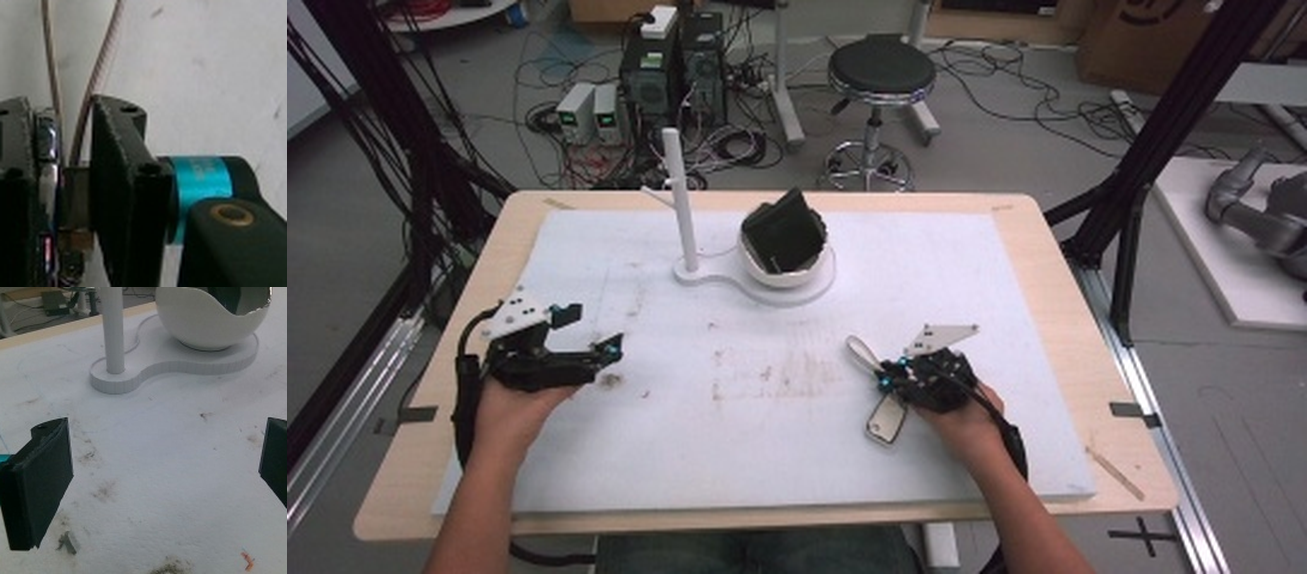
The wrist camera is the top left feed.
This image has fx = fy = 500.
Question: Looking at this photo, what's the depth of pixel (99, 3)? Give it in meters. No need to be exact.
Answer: 0.14

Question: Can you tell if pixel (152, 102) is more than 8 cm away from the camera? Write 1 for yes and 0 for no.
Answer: 1

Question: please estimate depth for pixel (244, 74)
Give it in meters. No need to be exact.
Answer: 0.14

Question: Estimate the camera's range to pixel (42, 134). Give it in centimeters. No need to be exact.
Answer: 10

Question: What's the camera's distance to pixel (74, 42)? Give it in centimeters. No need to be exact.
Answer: 14

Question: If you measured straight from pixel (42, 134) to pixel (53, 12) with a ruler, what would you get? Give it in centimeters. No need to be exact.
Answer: 5

